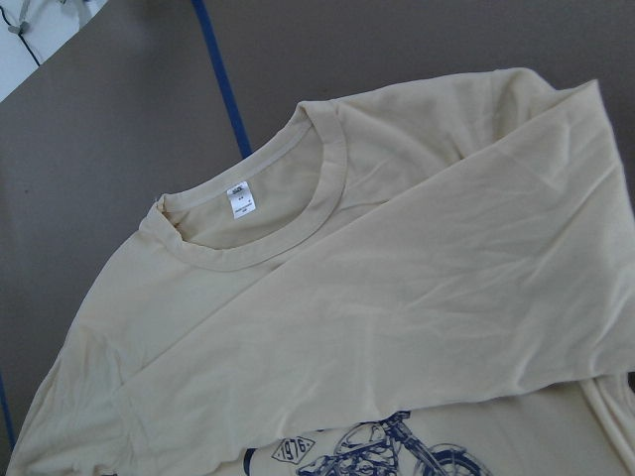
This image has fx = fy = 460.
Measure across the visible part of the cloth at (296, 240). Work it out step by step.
True span ≈ 21.6 cm
Opposite edges: (272, 139), (341, 427)
Span in the image = √((341 − 272)² + (427 − 139)²) = 296 px
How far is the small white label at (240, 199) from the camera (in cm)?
38.1
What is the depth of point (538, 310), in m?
0.253
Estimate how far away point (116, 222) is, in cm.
43.4
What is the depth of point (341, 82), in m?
0.330
